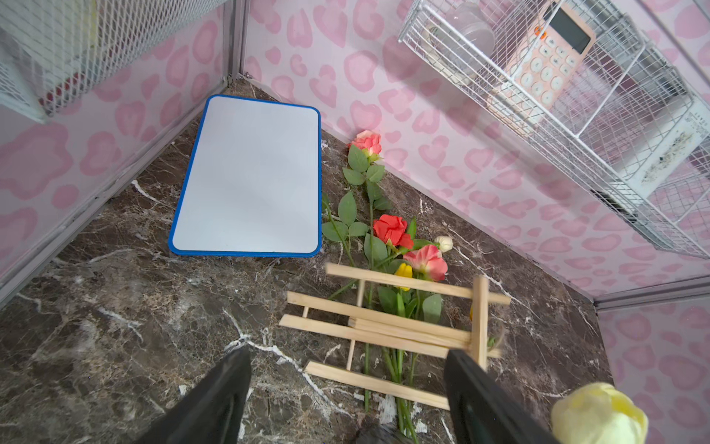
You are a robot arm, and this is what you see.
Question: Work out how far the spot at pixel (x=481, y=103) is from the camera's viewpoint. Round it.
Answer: ~33 centimeters

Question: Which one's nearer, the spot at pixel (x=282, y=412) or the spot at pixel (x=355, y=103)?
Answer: the spot at pixel (x=282, y=412)

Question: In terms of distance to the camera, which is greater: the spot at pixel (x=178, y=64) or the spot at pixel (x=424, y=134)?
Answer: the spot at pixel (x=424, y=134)

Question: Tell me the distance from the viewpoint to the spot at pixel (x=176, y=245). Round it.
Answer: ~34 centimeters

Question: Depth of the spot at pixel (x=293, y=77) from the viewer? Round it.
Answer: ~54 centimeters

